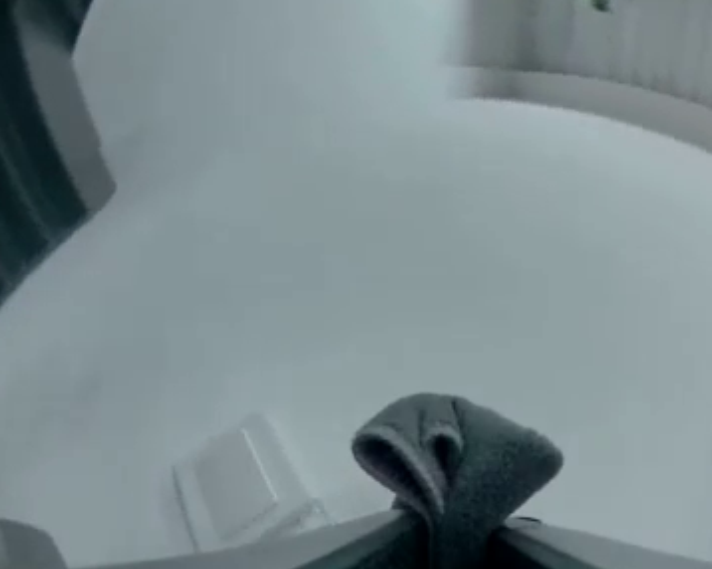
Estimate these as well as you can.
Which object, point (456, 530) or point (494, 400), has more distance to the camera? Point (494, 400)
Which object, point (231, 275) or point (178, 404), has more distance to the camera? Point (231, 275)
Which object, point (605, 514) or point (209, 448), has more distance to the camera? Point (209, 448)
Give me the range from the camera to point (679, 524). 6.9 cm
